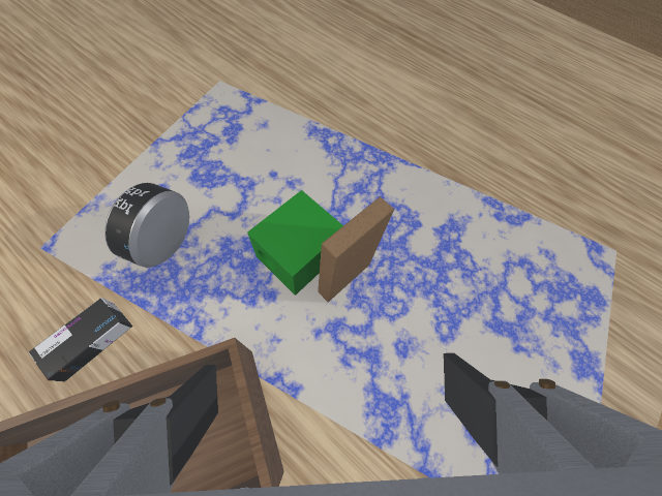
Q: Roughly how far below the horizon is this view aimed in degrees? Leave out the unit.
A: 64
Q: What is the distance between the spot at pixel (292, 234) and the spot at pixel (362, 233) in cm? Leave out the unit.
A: 9
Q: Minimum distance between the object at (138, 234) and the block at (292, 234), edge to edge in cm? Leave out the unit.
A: 9
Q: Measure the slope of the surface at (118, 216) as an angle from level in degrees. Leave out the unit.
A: 22
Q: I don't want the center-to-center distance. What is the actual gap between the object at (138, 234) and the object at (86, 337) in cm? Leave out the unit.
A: 4
